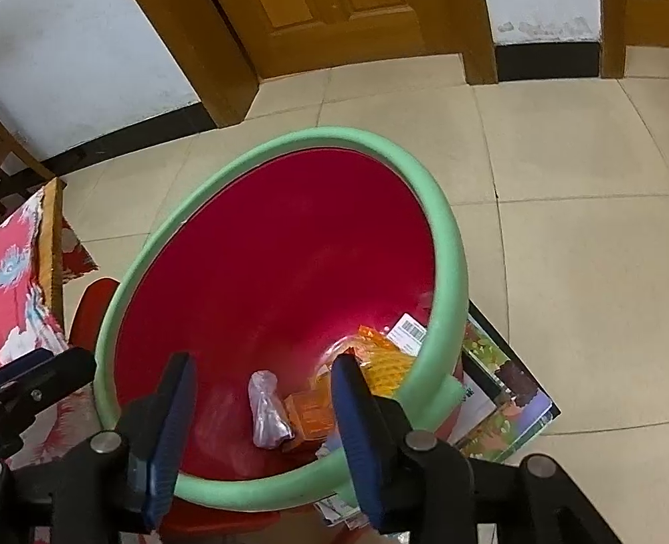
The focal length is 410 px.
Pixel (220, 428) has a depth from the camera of 13 inches.
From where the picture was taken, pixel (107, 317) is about 11 inches away.
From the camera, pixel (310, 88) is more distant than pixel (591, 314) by 27 inches.
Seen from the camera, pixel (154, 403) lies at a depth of 4 inches.
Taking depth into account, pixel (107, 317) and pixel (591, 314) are 31 inches apart.
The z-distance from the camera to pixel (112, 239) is 50 inches.
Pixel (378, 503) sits 3 inches from the camera.
